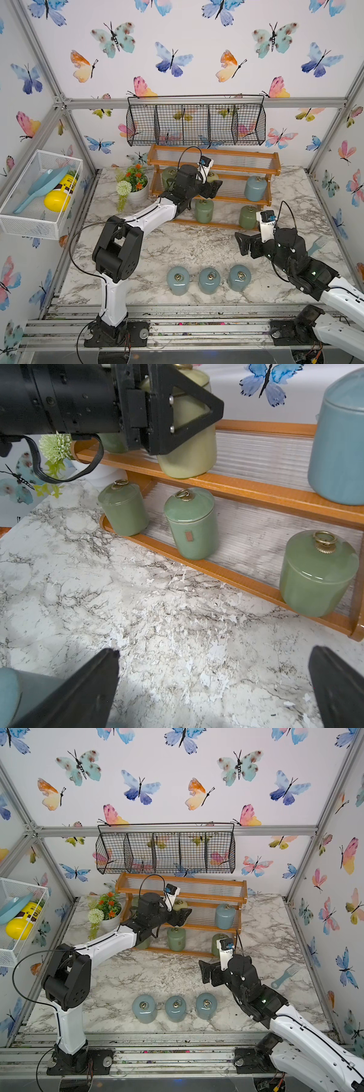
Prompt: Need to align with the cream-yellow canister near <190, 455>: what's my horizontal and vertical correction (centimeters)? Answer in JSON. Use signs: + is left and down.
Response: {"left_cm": 2.8, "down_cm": -6.9}

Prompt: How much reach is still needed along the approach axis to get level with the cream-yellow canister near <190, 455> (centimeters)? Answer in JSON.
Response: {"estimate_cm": 19.4}

